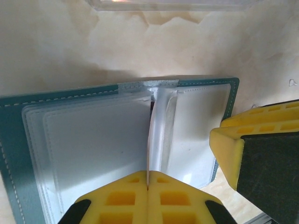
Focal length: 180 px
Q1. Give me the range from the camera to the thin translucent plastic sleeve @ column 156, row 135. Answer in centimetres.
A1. 12.3cm.

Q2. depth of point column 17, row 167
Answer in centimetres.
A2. 9.1cm.

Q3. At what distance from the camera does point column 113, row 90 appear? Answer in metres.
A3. 0.102m.

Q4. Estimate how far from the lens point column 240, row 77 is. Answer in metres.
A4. 0.147m.

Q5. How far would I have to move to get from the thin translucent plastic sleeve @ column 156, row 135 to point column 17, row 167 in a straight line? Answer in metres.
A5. 0.080m.

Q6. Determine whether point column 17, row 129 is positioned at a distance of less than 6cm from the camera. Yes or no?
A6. No.

